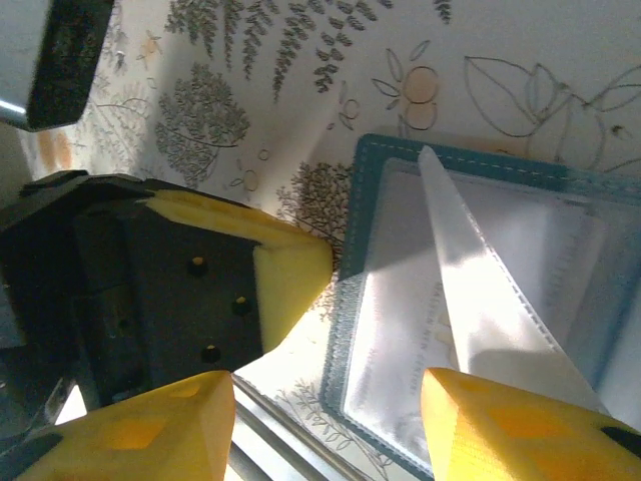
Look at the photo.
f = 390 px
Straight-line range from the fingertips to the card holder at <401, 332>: 4.1 cm.
